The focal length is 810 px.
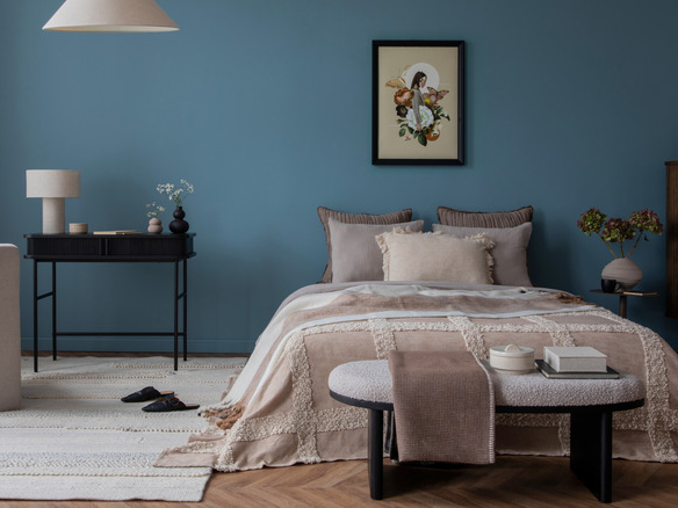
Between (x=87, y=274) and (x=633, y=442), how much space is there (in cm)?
374

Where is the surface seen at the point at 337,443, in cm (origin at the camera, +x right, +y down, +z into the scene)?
(-1, 74, 316)

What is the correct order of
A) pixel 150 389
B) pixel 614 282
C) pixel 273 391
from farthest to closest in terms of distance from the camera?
pixel 614 282 > pixel 150 389 > pixel 273 391

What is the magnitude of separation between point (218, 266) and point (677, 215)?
305 centimetres

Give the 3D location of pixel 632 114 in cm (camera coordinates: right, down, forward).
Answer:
(198, -95, 559)

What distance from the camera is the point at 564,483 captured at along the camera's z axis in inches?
117

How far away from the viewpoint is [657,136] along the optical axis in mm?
5604

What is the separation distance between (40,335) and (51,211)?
3.52 ft

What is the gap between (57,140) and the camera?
5454 mm

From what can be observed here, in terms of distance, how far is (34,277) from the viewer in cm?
493

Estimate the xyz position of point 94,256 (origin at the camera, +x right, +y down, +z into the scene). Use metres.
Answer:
(-1.48, 0.02, 4.82)

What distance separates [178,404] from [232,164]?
2111 millimetres

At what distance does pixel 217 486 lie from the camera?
2860 mm

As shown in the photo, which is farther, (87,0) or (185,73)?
(185,73)

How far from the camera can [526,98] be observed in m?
5.56

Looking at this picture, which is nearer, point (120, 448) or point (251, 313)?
point (120, 448)

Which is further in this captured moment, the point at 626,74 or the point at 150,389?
the point at 626,74

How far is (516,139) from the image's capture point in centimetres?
557

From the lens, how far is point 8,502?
2.64 metres

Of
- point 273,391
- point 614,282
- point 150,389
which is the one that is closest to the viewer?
point 273,391

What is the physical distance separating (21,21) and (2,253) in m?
2.36

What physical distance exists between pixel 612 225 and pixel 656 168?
688 mm

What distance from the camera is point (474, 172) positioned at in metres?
5.57
